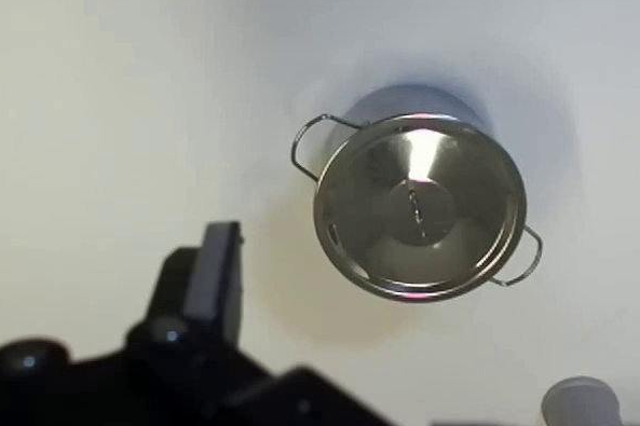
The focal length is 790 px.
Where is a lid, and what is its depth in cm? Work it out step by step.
Position in the image: (421, 189)
Edge pixels: (314, 208), (525, 208)
Size in pixels = 525 - 314 = 211 px
Physical size ≈ 9.6 cm
Distance = focal length * physical size / size in pixels = 790 * 9.6 / 211 = 35.9 cm
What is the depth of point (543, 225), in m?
0.443
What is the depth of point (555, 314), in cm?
46.5
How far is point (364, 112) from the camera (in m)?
0.418
